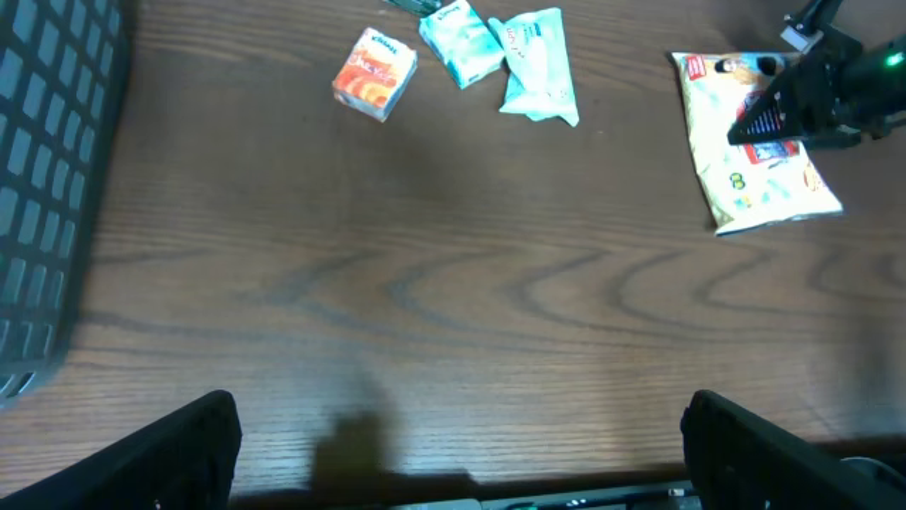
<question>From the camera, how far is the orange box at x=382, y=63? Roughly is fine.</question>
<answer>approximately 42 centimeters</answer>
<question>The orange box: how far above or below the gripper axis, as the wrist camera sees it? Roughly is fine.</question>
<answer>5 centimeters up</answer>
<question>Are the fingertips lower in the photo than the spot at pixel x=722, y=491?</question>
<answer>no</answer>
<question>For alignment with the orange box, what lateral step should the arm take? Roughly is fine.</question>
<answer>7 centimeters left</answer>
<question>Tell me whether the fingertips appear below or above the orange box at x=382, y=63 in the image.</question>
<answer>below</answer>
